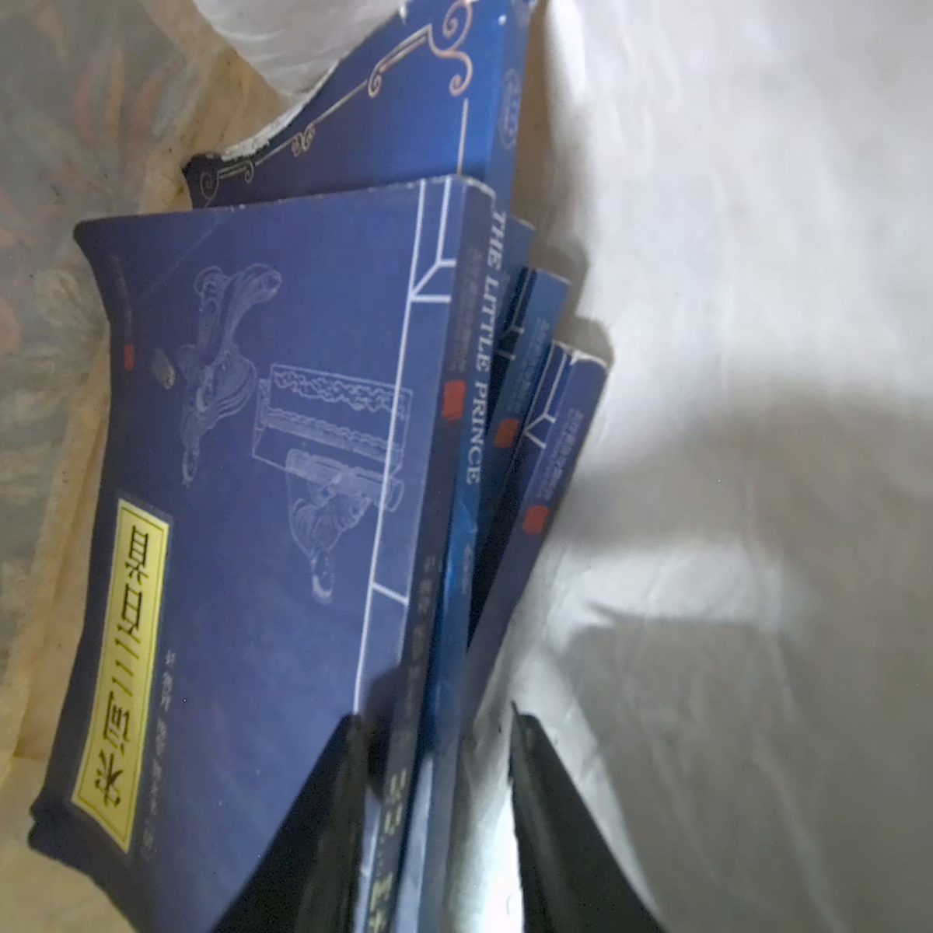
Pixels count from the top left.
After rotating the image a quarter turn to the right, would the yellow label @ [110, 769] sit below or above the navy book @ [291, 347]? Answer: above
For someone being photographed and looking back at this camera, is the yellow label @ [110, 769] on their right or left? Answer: right
